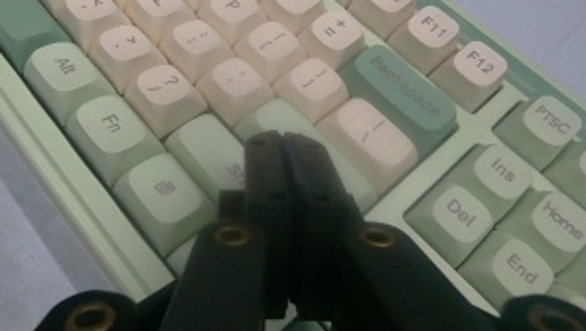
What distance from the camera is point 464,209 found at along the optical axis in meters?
0.120

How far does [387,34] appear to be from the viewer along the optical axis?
0.148 metres

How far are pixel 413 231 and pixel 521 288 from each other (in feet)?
0.093

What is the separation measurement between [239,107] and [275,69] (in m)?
0.018

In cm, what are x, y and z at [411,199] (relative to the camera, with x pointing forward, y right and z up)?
(12.4, 3.2, -1.0)

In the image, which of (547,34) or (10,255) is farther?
(547,34)

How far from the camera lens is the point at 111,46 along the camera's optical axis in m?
0.118

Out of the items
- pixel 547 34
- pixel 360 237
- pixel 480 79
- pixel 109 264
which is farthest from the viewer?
pixel 547 34

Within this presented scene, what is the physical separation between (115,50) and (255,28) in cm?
4.4

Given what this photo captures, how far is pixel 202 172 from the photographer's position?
0.108 m

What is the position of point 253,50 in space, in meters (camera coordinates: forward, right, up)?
(0.131, -0.012, 0.036)

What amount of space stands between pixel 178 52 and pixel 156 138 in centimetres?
3.0

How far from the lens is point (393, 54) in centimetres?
13.8

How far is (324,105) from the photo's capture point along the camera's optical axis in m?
0.128

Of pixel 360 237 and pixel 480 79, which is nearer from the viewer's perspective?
pixel 360 237

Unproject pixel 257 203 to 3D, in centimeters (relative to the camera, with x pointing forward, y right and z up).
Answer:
(7.7, -0.7, -0.7)

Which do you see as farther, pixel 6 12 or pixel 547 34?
pixel 547 34

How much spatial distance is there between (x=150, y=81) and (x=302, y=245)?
68mm

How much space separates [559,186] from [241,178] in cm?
9.6

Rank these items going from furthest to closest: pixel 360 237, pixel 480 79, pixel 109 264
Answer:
pixel 480 79, pixel 109 264, pixel 360 237

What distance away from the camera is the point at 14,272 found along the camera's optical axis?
0.109 meters

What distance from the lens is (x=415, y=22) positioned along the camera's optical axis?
0.475 feet

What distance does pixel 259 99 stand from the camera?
124 millimetres
